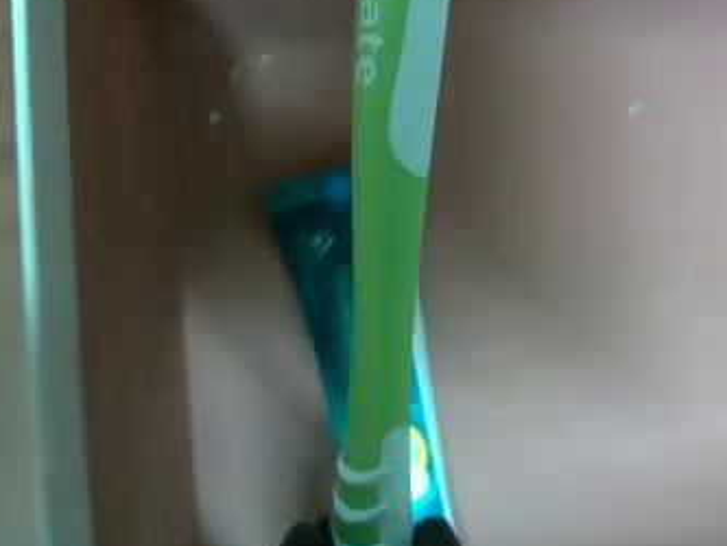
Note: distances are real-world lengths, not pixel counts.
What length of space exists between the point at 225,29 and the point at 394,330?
4.50 inches

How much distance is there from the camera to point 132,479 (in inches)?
6.41

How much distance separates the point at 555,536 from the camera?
6.77 inches

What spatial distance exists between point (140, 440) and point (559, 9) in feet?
0.48

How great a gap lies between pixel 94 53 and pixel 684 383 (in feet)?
0.54

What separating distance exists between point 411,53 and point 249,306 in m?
0.10

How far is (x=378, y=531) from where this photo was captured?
86mm

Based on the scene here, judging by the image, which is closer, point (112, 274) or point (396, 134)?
point (396, 134)

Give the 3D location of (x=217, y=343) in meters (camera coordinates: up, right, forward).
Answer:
(-0.017, -0.035, 0.167)

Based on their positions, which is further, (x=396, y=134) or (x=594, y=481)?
(x=594, y=481)

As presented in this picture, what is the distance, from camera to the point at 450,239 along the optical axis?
0.17 meters

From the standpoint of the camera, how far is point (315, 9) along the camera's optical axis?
0.569ft

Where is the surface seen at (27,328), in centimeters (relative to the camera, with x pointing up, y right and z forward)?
(-1.3, -8.0, 16.7)

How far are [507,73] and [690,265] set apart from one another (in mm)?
66

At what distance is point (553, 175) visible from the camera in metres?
0.17

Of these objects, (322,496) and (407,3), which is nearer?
(407,3)

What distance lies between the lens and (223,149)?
170mm

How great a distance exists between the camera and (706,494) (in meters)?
0.18

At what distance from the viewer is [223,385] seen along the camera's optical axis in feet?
0.55

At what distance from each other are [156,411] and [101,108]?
7.3 centimetres

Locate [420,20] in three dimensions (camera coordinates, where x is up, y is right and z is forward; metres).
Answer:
(0.028, 0.006, 0.081)
